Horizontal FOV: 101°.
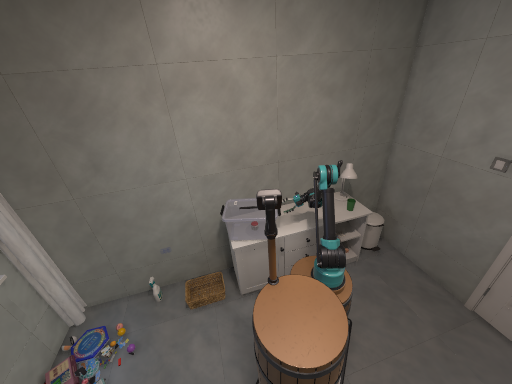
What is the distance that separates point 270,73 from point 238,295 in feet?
6.324

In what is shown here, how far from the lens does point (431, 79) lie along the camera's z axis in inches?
67.21

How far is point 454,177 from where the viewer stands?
1.689 metres

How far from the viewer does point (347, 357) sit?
1.539 meters

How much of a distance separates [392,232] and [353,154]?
1052 mm

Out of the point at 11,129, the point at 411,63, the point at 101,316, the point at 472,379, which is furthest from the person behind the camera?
the point at 101,316

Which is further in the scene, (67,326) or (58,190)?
(67,326)

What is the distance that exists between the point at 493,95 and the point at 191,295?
279.0 centimetres

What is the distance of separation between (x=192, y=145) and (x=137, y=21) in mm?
765

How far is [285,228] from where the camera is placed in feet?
5.959

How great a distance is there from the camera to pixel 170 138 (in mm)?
1551

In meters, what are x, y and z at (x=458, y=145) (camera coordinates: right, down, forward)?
(1.542, -0.354, 1.619)

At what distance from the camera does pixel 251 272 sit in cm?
186.4

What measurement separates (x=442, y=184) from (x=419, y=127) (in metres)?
0.528

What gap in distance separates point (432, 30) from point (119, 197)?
8.953 ft

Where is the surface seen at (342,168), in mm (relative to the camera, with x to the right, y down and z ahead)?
(868, -236, 2134)

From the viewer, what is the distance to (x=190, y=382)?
58.16 inches

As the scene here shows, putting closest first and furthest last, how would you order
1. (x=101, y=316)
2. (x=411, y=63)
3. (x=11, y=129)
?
1. (x=11, y=129)
2. (x=411, y=63)
3. (x=101, y=316)

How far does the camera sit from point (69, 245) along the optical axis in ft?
5.588

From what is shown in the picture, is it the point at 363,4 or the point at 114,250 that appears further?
the point at 114,250

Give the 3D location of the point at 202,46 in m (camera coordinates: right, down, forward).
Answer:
(-0.341, -0.927, 1.354)

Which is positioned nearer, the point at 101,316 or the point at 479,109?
the point at 479,109

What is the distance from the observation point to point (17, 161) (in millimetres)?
1356
